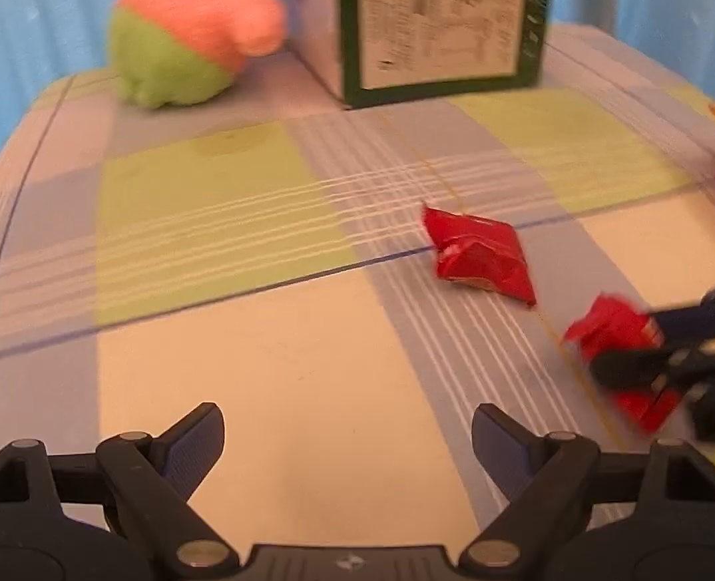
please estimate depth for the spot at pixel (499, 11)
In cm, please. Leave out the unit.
36.8
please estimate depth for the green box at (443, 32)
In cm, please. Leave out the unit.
36.7
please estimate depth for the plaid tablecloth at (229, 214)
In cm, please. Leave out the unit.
29.8
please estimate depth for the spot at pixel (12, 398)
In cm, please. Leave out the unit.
20.4
